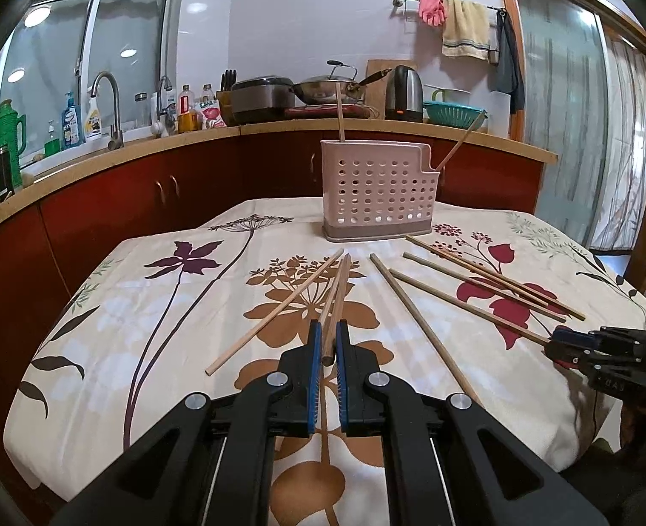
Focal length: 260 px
> How much further away from here is pixel (416,168) than pixel (148,419)?
around 21.3 cm
> Looking at this photo, is pixel (339,214) or pixel (292,229) farther from where the picture was taken?
pixel (292,229)
> What depth does the camera see pixel (135,368) at?
around 18.1 cm
> what depth is pixel (216,294) at
around 28.0 cm
